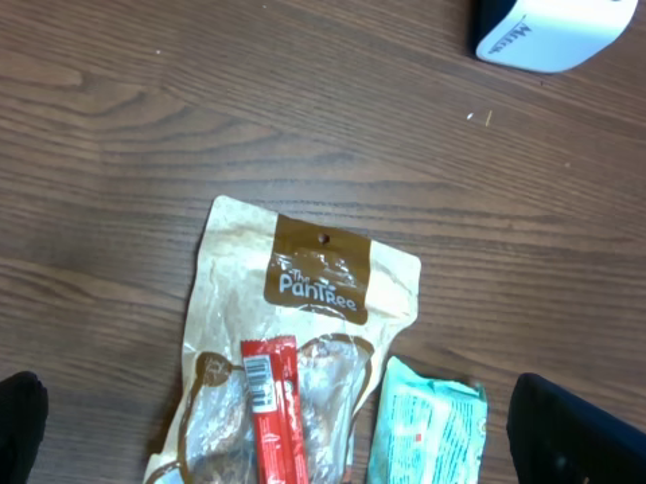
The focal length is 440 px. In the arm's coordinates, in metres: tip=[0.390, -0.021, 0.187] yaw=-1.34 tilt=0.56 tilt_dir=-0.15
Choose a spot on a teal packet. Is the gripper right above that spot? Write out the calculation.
Teal packet: at (434, 410)
Going straight down, the gripper lands at: (204, 315)
Offset right in the picture ≈ 0.029 m
Offset up in the picture ≈ 0.000 m
Picture right, in the arm's axes = (cos(yaw), sin(yaw)) = (cos(-1.34), sin(-1.34)) = (0.229, -0.973)
Picture up, in the arm's axes = (-sin(yaw), cos(yaw)) = (0.973, 0.229)
Move = offset right × picture right + offset up × picture up = 0.029 × (0.229, -0.973) + 0.000 × (0.973, 0.229) = (0.007, -0.028) m
Goal = tip + move = (0.390, -0.021) + (0.007, -0.028) = (0.397, -0.049) m
Distance to move = √(0.007² + (-0.028)²) = 0.029 m
Lined up (within 0.02 m)? 0.029 ≥ 0.02, so no
